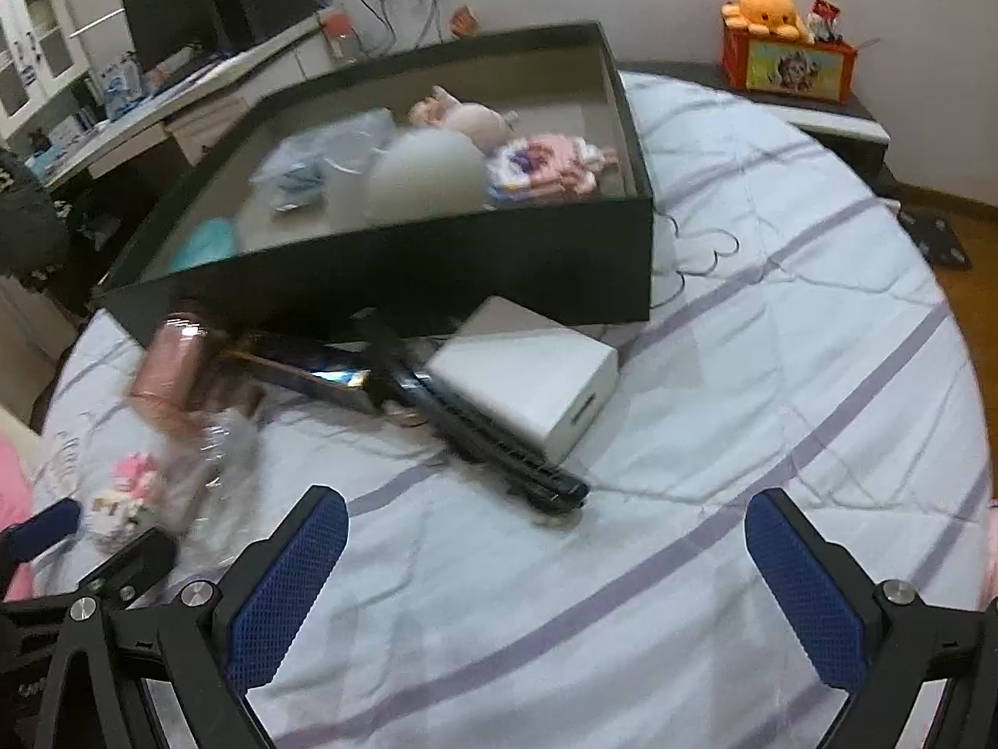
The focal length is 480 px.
Identify whichever of the white charger block at pixel (541, 377) and the box at pixel (755, 63) lies farther from the camera.
Answer:
box
Estimate the actual length of the white charger block at pixel (541, 377). I need it in meters.
Answer:
0.053
